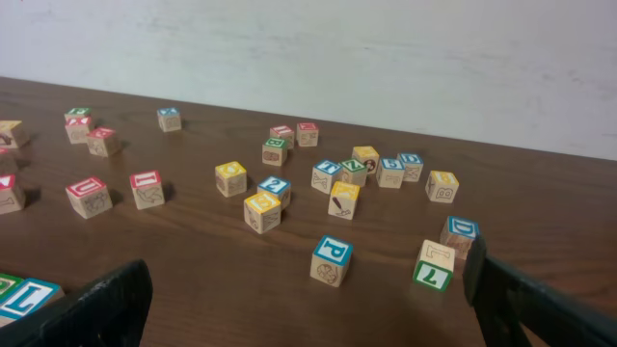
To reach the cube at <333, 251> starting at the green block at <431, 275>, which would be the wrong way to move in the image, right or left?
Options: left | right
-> right
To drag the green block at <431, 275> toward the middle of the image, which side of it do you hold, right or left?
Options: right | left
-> left
